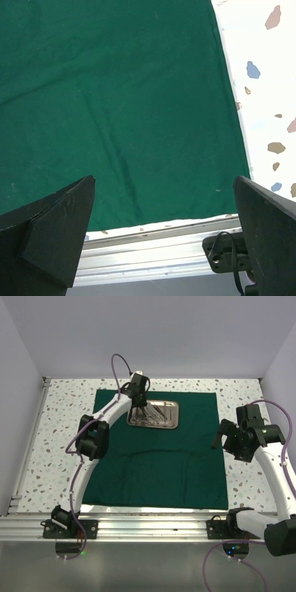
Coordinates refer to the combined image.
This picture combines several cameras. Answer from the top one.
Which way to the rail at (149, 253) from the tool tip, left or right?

left

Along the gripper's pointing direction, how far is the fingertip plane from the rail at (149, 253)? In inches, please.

2.0 inches

